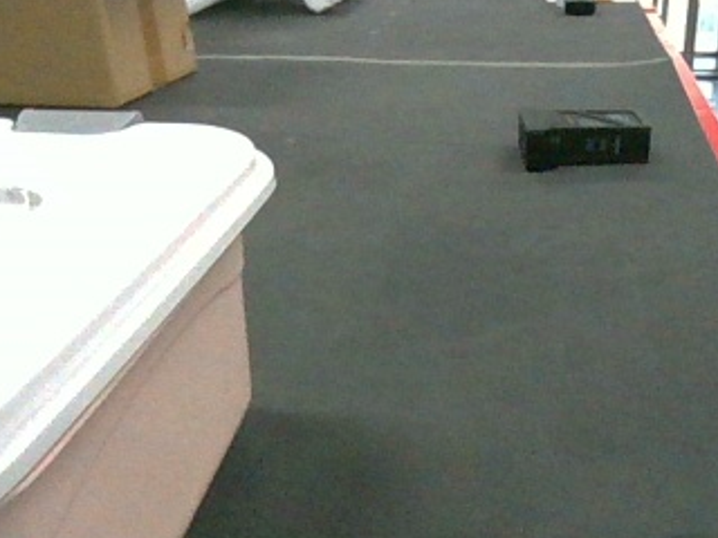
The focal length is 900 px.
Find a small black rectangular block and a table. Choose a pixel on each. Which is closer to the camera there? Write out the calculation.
Small black rectangular block: pixel (584, 140), depth ≈ 95.9 cm
Table: pixel (535, 429), depth ≈ 52.8 cm
Comparison: 52.8 < 95.9
Answer: table
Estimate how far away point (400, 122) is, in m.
1.130
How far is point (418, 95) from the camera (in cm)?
126.7
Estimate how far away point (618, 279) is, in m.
0.719
